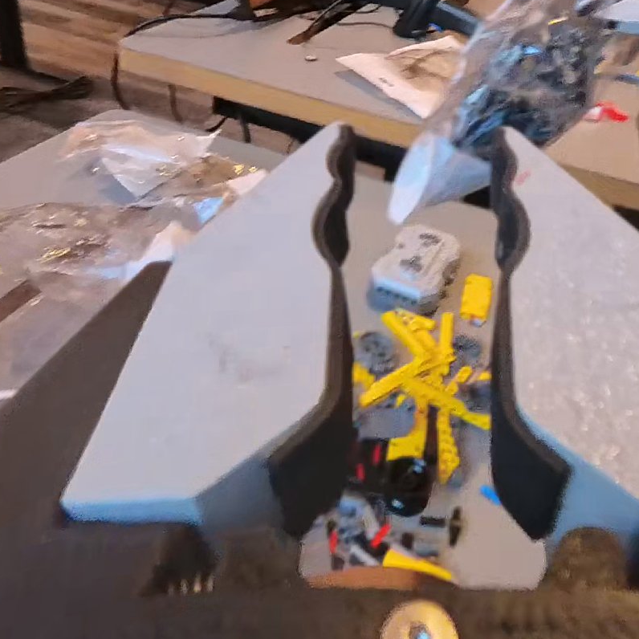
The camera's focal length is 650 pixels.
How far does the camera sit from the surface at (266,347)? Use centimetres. 8.4 cm.
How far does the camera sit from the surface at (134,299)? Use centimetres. 9.3 cm.
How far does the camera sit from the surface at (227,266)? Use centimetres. 9.6 cm.
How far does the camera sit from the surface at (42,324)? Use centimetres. 54.8 cm.
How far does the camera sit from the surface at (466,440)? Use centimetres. 47.9 cm.
